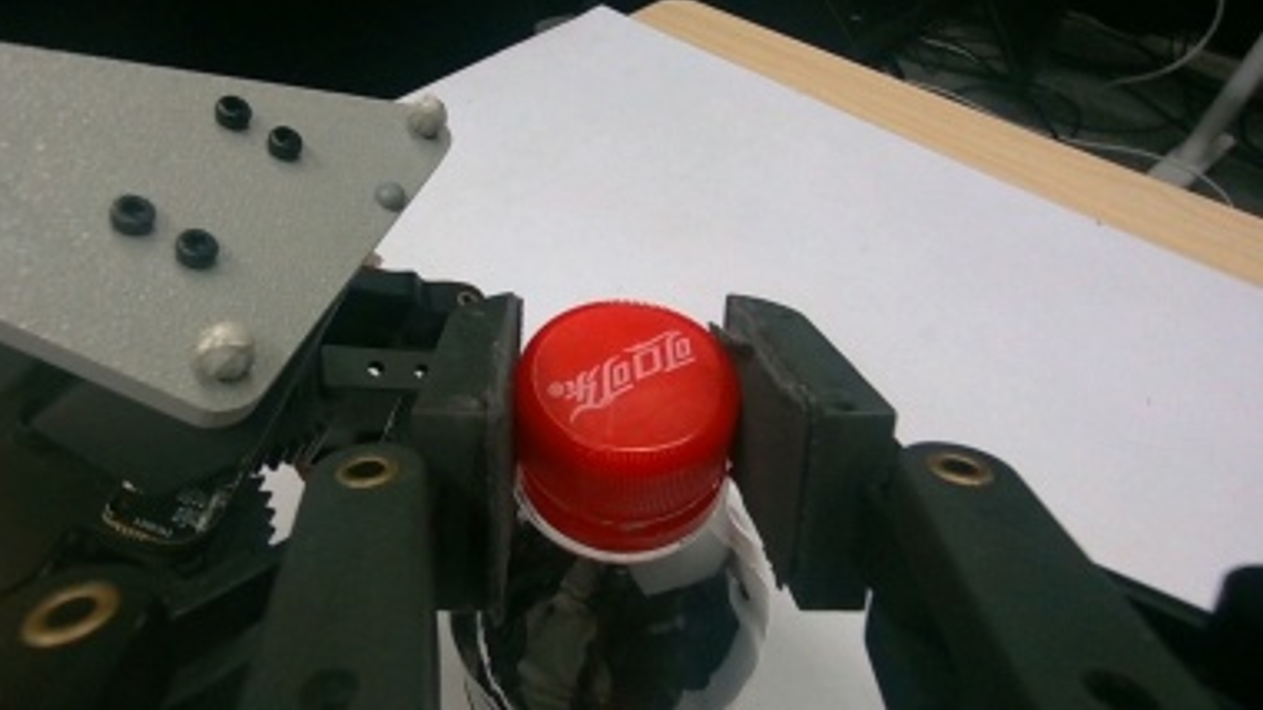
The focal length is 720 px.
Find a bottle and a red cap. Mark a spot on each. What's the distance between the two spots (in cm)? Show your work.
Bottle: at (631, 628), depth: about 11.5 cm
Red cap: at (624, 376), depth: about 10.4 cm
Offset across the image: about 4.1 cm
Depth offset = 11.5 - 10.4 = 1.1 cm
Straight-line distance = sqrt(offset across the image^2 + depth offset^2) = sqrt(4.1^2 + 1.1^2) = 4.2 cm
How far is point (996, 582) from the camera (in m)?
0.06
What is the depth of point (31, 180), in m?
0.06
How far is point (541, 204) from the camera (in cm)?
43.0
